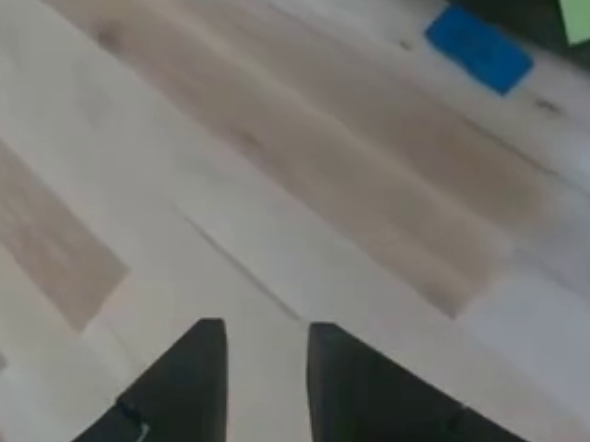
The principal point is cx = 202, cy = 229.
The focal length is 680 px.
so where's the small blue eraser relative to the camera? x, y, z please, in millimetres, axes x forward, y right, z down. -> 323, 135, -86
